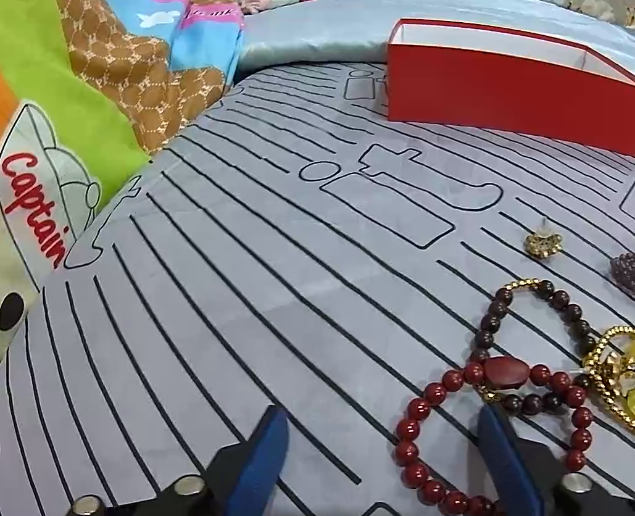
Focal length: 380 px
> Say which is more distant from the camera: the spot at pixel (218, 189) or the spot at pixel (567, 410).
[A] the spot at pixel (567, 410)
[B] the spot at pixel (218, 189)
[B] the spot at pixel (218, 189)
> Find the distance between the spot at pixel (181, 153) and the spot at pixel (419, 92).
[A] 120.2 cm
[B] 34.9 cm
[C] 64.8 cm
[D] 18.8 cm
[D] 18.8 cm
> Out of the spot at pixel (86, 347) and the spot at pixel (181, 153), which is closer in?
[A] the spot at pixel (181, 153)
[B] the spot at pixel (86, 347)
[B] the spot at pixel (86, 347)
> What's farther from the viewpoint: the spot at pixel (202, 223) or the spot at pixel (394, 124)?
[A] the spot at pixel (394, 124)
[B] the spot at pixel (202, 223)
[A] the spot at pixel (394, 124)
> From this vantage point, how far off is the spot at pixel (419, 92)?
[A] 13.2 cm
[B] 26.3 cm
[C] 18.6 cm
[B] 26.3 cm
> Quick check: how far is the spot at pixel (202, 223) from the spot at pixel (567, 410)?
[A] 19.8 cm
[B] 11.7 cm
[A] 19.8 cm
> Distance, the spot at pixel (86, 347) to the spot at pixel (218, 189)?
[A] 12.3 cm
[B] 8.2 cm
[A] 12.3 cm
